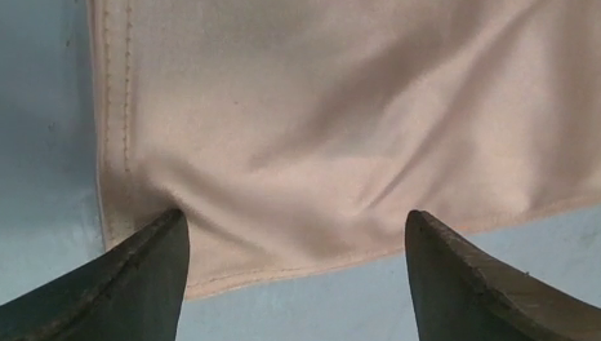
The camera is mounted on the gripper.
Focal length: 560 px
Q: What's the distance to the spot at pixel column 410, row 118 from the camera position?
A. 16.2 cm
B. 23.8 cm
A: A
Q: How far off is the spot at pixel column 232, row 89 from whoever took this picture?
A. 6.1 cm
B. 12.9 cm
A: B
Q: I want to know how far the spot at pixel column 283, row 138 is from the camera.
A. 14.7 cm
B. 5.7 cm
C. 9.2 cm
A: A
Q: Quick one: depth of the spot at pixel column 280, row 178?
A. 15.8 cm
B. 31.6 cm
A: A
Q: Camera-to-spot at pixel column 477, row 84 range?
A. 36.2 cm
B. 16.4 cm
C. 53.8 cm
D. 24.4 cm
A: B
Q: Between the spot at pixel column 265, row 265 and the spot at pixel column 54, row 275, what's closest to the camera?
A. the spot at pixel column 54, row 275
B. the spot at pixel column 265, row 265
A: A
